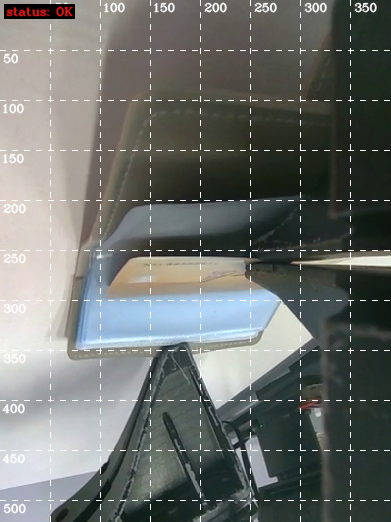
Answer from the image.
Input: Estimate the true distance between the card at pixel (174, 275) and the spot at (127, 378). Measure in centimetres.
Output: 16.0
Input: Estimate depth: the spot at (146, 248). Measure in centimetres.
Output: 13.7
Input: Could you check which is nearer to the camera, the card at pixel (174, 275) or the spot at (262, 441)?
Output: card at pixel (174, 275)
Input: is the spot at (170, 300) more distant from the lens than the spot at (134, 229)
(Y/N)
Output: Y
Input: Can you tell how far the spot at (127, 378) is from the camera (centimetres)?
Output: 27.9
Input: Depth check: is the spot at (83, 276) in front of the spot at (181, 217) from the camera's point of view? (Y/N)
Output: N
